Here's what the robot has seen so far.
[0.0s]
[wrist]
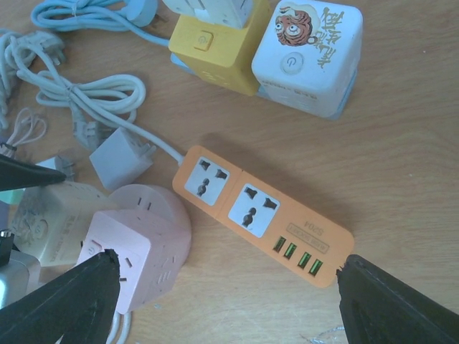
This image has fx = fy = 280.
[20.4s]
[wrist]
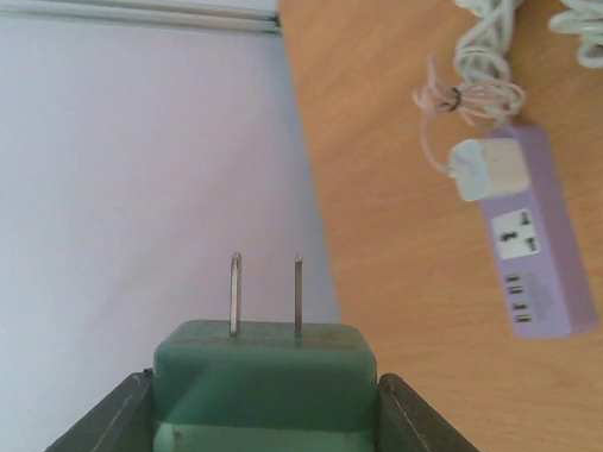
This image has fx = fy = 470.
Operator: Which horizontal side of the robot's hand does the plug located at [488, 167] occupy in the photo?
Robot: right
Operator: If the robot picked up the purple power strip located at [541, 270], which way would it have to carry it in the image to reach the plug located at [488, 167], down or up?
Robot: up
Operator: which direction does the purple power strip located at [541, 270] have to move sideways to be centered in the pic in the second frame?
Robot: left
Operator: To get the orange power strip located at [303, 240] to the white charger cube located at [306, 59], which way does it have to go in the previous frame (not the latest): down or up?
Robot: up
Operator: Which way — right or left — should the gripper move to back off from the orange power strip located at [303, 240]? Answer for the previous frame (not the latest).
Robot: left
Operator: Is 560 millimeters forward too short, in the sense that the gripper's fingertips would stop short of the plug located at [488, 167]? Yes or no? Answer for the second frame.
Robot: no
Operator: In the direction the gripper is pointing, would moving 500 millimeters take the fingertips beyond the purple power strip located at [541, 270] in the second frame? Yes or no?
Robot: yes
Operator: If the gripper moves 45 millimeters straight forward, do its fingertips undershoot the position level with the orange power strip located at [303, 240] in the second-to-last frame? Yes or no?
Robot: yes
